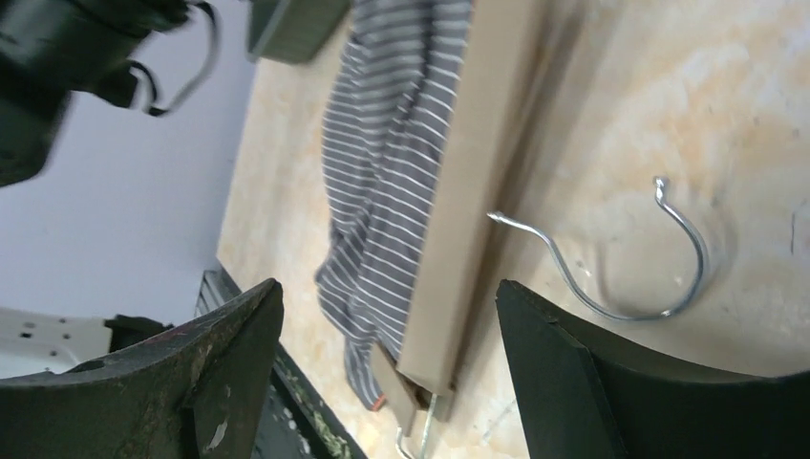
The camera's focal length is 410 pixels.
If your gaze crosses the photo side to side and lands on the hook @ 659,181 later than the grey striped underwear @ 389,109, which edge is it heading toward, left or right? right
Stitching this image onto the right end of a panorama, would the hook @ 659,181 sit nearer the stitch line than the far edge? no
